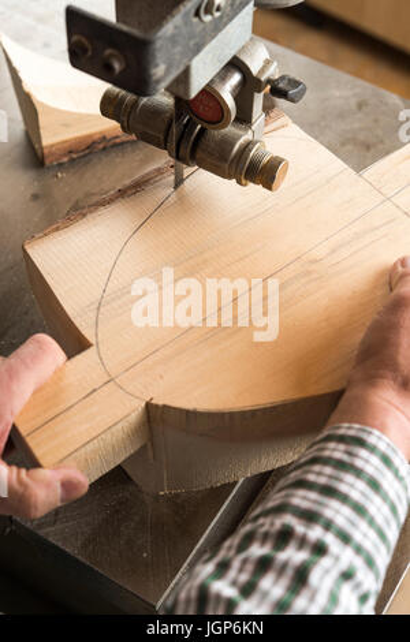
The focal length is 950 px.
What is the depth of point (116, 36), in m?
0.459
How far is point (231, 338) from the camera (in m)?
0.583
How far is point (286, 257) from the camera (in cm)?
62.1
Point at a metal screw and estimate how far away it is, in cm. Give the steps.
Location: (261, 167)
Edges: (242, 156), (283, 179)
Apparent size = sqrt((283 - 242)**2 + (179 - 156)**2) = 47 px
Actual size ~ 2.9 cm
Depth = focal length * actual size / apparent size = 950 * 2.9 / 47 = 58.6 cm
